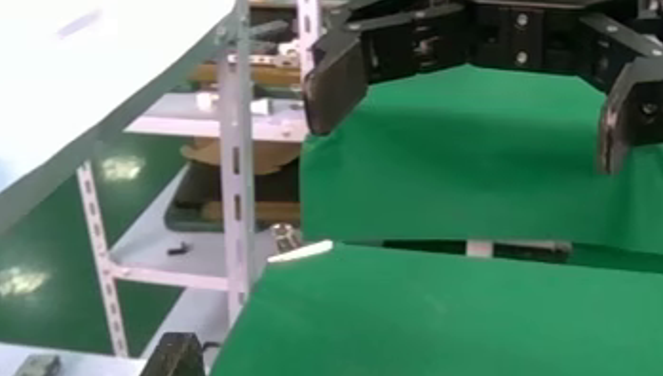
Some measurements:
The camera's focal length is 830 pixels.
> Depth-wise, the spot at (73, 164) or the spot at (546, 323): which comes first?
The spot at (73, 164)
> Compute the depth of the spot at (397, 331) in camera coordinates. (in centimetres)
78.3 centimetres
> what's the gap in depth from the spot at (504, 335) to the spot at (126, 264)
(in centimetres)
100.4 centimetres
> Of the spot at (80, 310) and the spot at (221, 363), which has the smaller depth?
The spot at (221, 363)
